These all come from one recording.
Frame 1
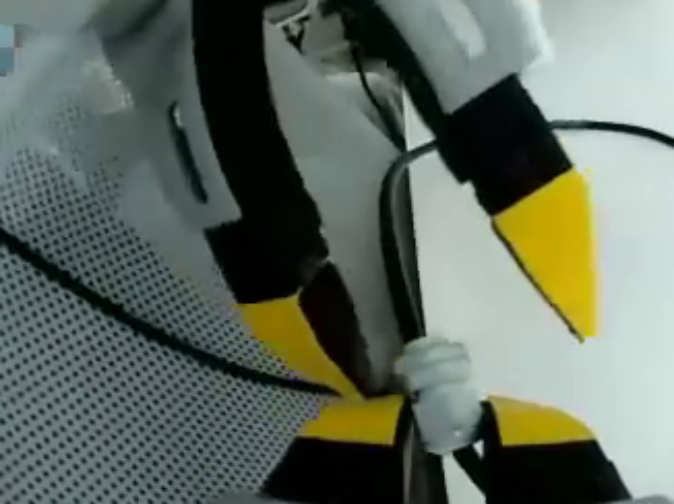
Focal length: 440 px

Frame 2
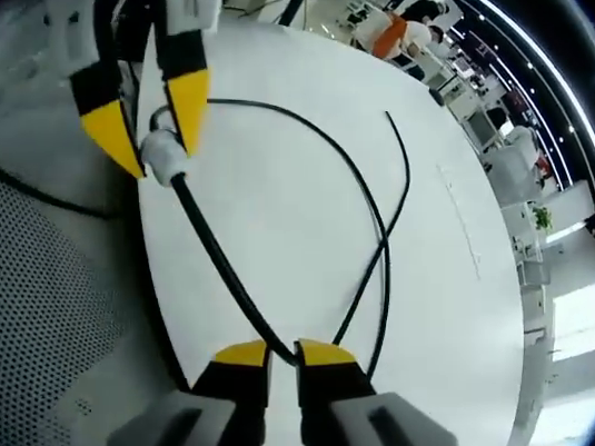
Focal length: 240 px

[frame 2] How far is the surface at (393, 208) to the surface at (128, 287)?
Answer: 0.33 m.
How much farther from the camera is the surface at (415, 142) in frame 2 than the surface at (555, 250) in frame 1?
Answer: 0.37 m.
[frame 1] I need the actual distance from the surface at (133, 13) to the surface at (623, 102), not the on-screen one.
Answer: 0.34 m.
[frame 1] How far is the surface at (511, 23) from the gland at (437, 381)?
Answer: 0.09 m.
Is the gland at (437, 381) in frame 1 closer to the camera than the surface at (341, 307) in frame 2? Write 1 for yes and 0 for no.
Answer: 1
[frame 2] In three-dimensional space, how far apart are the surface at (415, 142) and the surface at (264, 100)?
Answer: 0.35 m.
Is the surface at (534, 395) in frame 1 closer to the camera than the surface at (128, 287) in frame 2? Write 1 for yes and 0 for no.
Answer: 0
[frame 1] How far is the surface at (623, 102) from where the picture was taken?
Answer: 0.27 m.
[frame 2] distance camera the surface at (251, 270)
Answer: 0.20 m.
